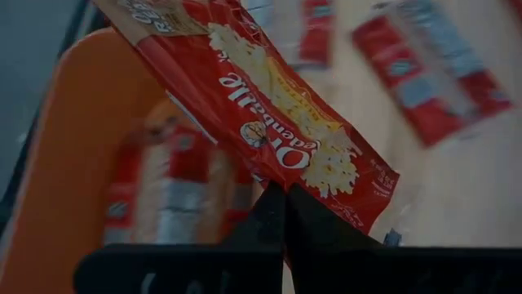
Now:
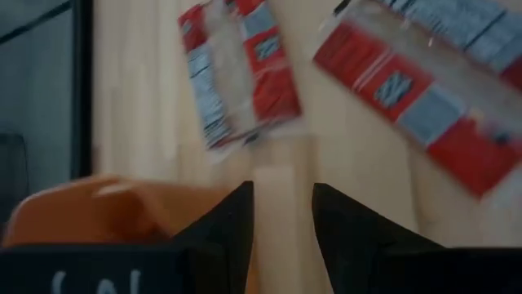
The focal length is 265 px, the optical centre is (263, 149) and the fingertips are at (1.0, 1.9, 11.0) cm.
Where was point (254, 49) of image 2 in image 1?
[312, 8]
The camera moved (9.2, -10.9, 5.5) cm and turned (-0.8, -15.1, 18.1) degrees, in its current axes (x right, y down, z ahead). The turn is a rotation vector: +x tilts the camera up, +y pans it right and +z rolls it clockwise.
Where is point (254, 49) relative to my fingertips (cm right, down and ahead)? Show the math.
In image 1: (312, 8)
Lens distortion: small
Without the rotation = (312, 8) rotated by (0.8, 15.1, -18.1) degrees = (337, -26)
Shift in x = 337 - 254 = 83 px
Pixels from centre = 337 - 263 = 74 px
Depth = (focal length * move right - pixels from centre * move ahead) / shift = (265 * 9.2 - 74 * 5.5) / 83 = (2438 - 407) / 83 = 2031 / 83 = 24.5 cm
Right of the camera = (x - centre x) * depth / focal length = (254 - 263) * 24.5 / 265 = -0.8 cm
Down from the camera = (y - centre y) * depth / focal length = (49 - 149) * 24.5 / 265 = -9.2 cm
From the fingertips = (right, down, depth) - fingertips = (-0.8, -9.2, 24.5) - (1.0, 1.9, 11.0) = (-1.8, -11.1, 13.5) cm
Would closing now pinch that exact spot? no
